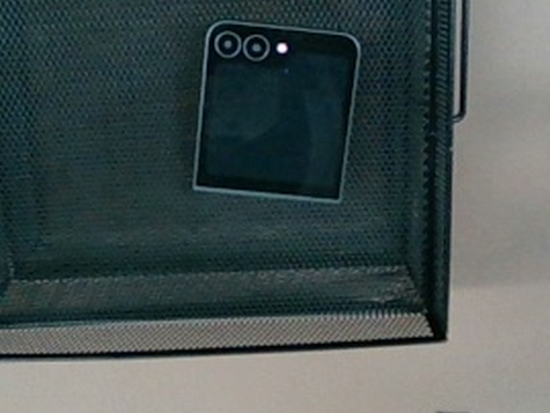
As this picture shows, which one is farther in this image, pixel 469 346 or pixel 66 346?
pixel 469 346

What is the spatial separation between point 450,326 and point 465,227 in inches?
2.89

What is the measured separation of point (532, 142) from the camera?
528mm

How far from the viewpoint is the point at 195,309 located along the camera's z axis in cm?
42.3

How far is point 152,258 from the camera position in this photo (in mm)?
539

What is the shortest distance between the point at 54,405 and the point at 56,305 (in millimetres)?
174

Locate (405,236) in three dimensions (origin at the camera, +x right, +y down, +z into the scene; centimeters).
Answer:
(7.7, 1.7, 46.9)

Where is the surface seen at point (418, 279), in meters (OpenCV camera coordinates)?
(0.077, 0.039, 0.436)

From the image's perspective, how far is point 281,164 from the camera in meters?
0.379

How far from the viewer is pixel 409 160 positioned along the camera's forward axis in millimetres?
429

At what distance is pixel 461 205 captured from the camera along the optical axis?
0.540 metres

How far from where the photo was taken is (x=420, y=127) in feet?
1.322

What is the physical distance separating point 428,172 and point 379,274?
3.67 inches

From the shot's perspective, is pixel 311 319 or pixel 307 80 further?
pixel 311 319

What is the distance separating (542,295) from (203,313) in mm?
267

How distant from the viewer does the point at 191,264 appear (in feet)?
1.773

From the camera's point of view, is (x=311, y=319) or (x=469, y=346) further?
(x=469, y=346)

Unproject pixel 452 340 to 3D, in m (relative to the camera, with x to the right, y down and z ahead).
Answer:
(0.126, 0.094, 0.571)

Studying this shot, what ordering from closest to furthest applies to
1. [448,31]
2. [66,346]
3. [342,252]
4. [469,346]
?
[448,31], [66,346], [342,252], [469,346]

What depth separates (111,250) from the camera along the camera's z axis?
53.8cm

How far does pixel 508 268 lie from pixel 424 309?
157 mm

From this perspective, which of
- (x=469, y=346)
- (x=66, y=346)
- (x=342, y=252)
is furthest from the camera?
(x=469, y=346)

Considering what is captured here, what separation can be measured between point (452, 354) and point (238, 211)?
189 millimetres
